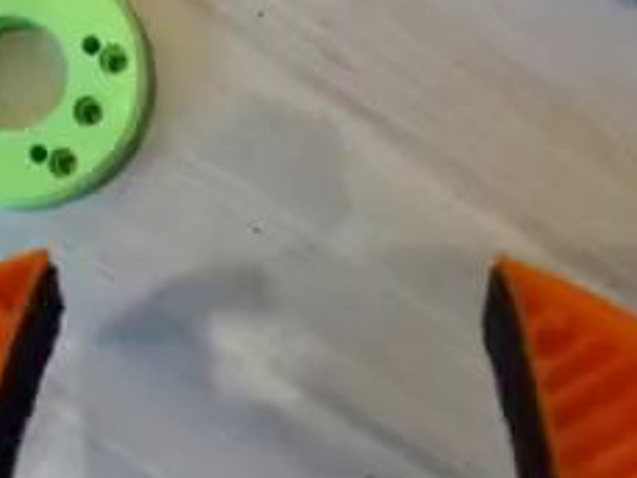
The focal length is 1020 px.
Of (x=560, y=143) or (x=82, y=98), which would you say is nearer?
(x=82, y=98)

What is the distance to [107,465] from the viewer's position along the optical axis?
0.35 m

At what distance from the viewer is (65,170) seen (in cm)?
34.1

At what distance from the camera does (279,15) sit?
360 millimetres

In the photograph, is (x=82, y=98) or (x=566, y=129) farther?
(x=566, y=129)

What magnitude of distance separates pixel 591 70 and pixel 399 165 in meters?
0.07

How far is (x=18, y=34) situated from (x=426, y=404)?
192 mm

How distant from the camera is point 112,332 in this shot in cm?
35.4

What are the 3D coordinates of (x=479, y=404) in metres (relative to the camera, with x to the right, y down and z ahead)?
(0.056, 0.058, 0.361)

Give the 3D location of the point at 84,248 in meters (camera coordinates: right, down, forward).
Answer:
(-0.082, 0.003, 0.354)

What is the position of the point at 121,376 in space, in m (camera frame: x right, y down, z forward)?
(-0.070, 0.049, 0.354)

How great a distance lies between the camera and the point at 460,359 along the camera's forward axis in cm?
36.2

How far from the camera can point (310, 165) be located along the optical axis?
36.0 centimetres

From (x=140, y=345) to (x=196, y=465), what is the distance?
47 millimetres

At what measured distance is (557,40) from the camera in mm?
367

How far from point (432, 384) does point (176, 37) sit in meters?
0.15

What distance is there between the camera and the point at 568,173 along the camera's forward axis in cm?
36.6

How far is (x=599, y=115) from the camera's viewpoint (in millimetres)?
367

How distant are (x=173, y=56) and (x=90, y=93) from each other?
0.04 metres

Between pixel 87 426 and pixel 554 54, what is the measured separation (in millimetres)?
210
